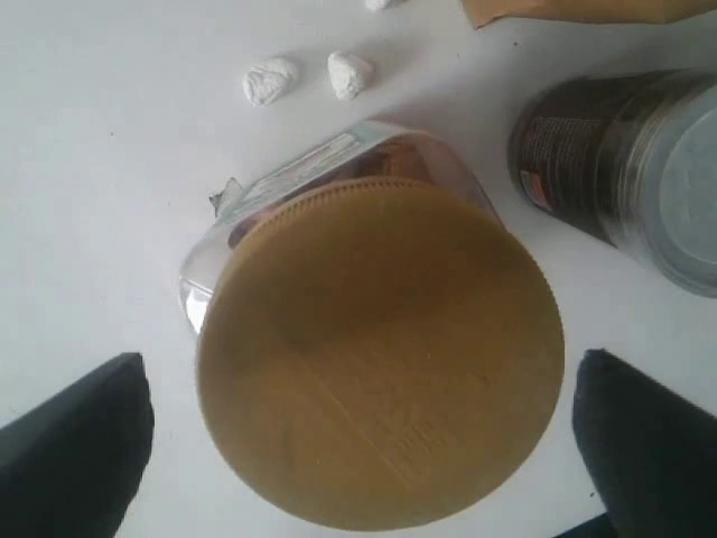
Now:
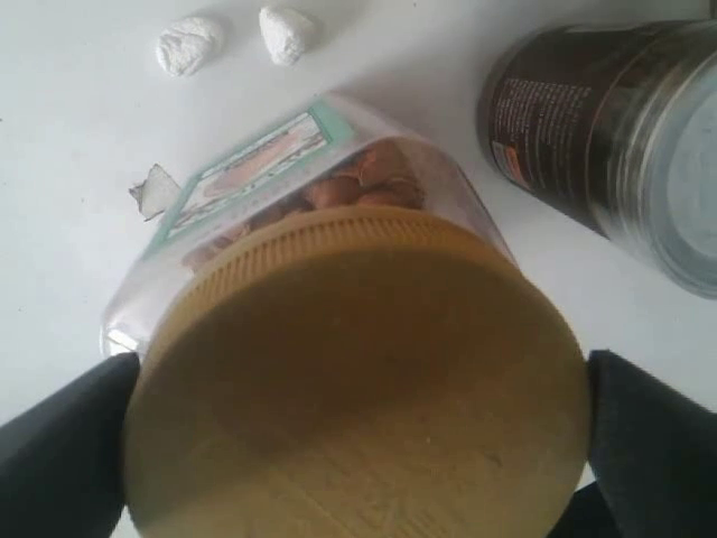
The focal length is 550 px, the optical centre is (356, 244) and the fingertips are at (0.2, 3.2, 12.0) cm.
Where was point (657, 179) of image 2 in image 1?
[649, 192]
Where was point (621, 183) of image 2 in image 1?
[621, 195]
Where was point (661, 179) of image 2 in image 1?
[653, 192]
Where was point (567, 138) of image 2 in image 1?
[580, 161]
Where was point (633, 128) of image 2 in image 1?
[630, 150]
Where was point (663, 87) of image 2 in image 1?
[654, 117]
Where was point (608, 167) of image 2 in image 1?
[612, 183]
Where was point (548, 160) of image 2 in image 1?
[565, 182]
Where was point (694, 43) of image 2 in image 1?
[677, 83]
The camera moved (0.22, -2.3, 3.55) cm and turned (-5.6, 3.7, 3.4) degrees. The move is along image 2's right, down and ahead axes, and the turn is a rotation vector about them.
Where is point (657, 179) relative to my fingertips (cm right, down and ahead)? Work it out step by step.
Same point in image 1: (649, 192)
Lens distortion: small
With the camera's turn undone = (649, 192) rotated by (5.6, -3.7, -3.4) degrees = (604, 124)
Disparity in y = 124 - 179 = -55 px
Pixels from centre = 124 - 244 = -120 px
Depth = (focal length · move down - pixels from centre · move ahead) / disparity = (550 · (-2.3) - (-120) · 3.55) / (-55) = (-1265 - (-426)) / (-55) = -839 / (-55) = 15.3 cm
Right of the camera = (x - centre x) · depth / focal length = (657 - 356) · 15.3 / 550 = 8.4 cm
Down from the camera = (y - centre y) · depth / focal length = (179 - 244) · 15.3 / 550 = -1.8 cm
Offset = (right, down, depth) - fingertips = (8.4, -1.8, 15.3) - (0.2, 3.2, 12.0) = (8.2, -5.0, 3.3) cm
Between the fingers? no
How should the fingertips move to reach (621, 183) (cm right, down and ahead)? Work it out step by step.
Same point in image 1: (621, 195)
Lens distortion: small
With the camera's turn undone = (621, 195) rotated by (5.6, -3.7, -3.4) degrees = (577, 128)
Disparity in y = 128 - 183 = -55 px
Pixels from centre = 128 - 244 = -116 px
Depth = (focal length · move down - pixels from centre · move ahead) / disparity = (550 · (-2.3) - (-116) · 3.55) / (-55) = (-1265 - (-411.8)) / (-55) = -853.2 / (-55) = 15.5 cm
Right of the camera = (x - centre x) · depth / focal length = (621 - 356) · 15.5 / 550 = 7.5 cm
Down from the camera = (y - centre y) · depth / focal length = (183 - 244) · 15.5 / 550 = -1.7 cm
Offset = (right, down, depth) - fingertips = (7.5, -1.7, 15.5) - (0.2, 3.2, 12.0) = (7.3, -4.9, 3.5) cm
Between the fingers? no
